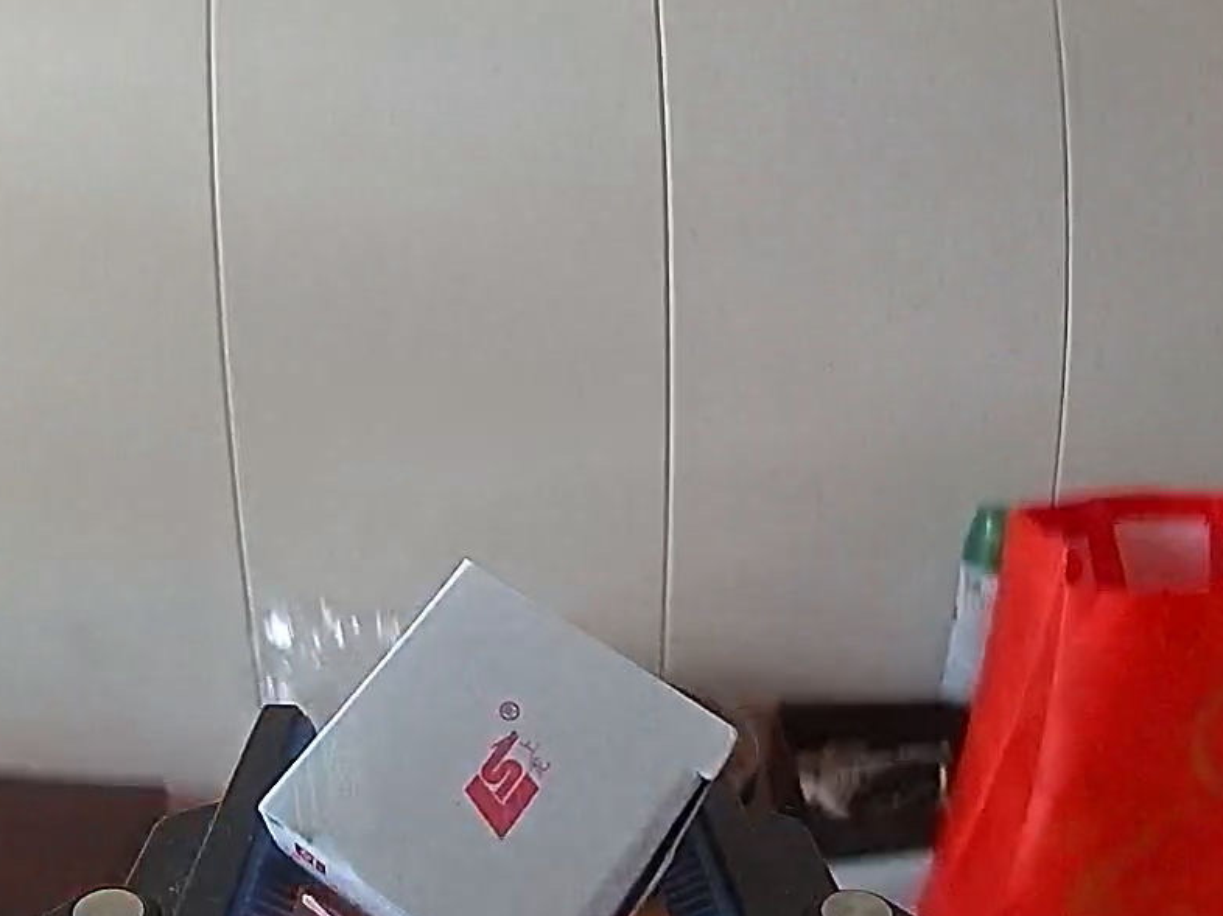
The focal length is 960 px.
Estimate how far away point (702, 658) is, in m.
0.87
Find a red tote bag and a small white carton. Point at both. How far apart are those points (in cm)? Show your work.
Red tote bag: at (1191, 666), depth ≈ 36.0 cm
Small white carton: at (500, 792), depth ≈ 8.4 cm
Difference in the image plane ≈ 34.2 cm
Depth difference = 36.0 - 8.4 = 27.6 cm
Straight-line distance = √(difference in the image plane² + depth difference²) = √(34.2² + 27.6²) = 43.9 cm
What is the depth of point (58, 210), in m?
0.80
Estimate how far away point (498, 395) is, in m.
0.82
